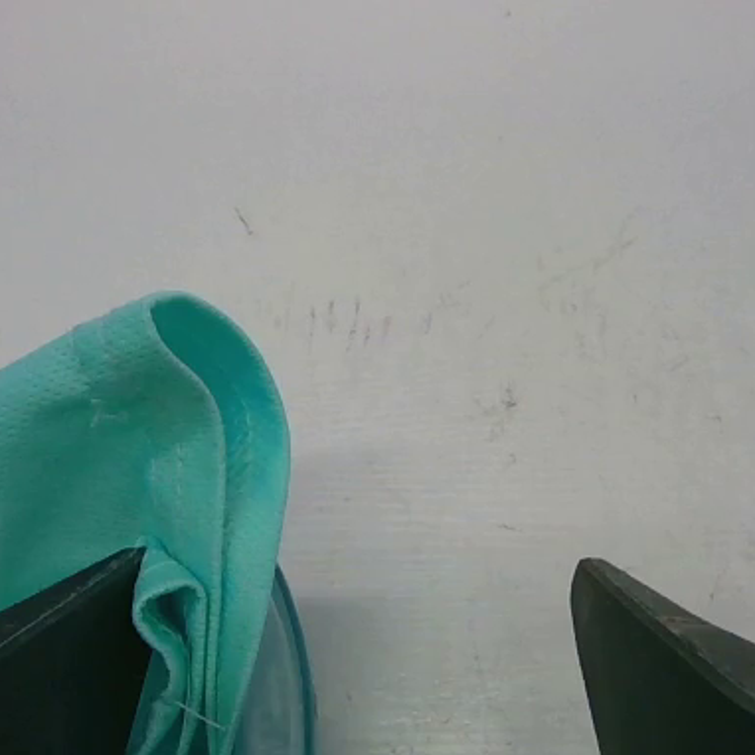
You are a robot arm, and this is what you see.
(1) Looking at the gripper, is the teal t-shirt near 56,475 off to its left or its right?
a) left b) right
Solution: a) left
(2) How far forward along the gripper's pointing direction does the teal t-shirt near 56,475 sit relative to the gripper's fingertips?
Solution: 7 mm
